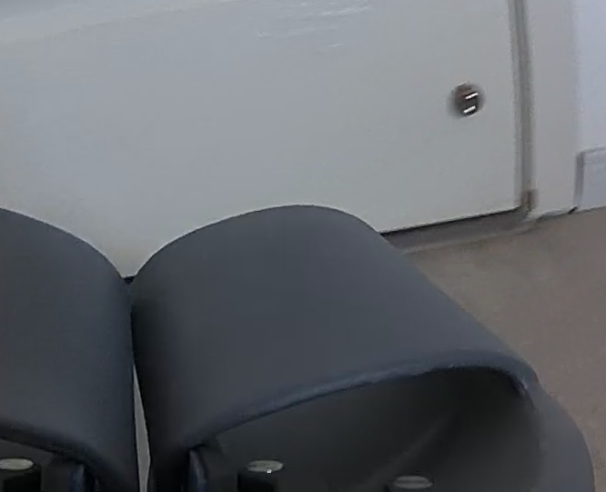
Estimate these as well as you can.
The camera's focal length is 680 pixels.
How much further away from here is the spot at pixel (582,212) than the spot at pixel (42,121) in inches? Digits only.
5.4

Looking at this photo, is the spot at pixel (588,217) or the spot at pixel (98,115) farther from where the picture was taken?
spot at pixel (588,217)

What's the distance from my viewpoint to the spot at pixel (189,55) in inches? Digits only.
21.9

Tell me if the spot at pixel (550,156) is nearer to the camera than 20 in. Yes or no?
No.

